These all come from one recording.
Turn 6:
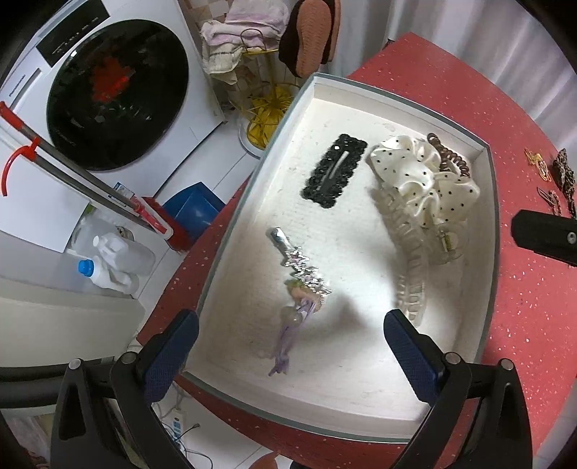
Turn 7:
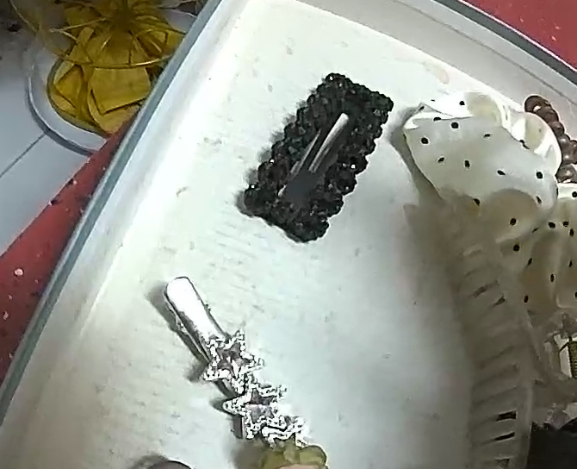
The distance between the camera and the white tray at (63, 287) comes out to twelve centimetres.
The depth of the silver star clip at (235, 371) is fourteen centimetres.
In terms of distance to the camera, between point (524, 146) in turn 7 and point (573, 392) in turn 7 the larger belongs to point (524, 146) in turn 7.
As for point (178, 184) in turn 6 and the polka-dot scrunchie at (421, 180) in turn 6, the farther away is point (178, 184) in turn 6.
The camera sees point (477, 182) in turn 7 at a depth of sixteen centimetres.
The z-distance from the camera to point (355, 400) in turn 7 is fifteen centimetres.
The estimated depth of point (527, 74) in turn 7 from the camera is twenty-three centimetres.
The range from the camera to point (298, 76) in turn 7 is twenty-one centimetres.
